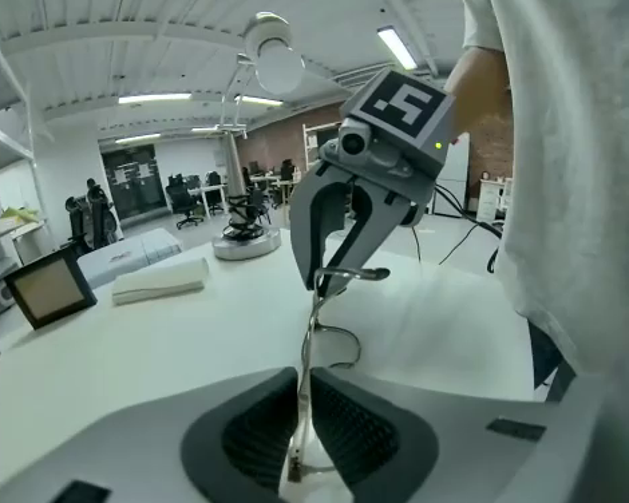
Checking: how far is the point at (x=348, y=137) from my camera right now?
Around 5.7 in.
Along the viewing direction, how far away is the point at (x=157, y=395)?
Around 4.6 in.
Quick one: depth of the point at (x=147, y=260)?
Around 29.1 in.
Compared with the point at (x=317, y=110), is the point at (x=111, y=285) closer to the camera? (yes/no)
Yes.
